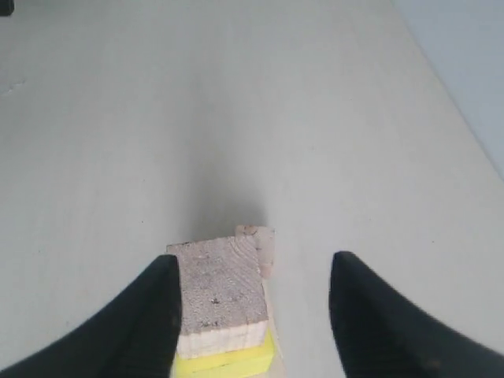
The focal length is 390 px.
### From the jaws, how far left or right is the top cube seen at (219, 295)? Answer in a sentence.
The horizontal offset in the image from the tool tip to the top cube seen at (219, 295) is 1.7cm left.

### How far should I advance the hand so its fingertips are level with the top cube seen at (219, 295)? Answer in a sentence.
Looking down the gripper's axis, the fingertips are behind the top cube seen at (219, 295) by 6.4cm.

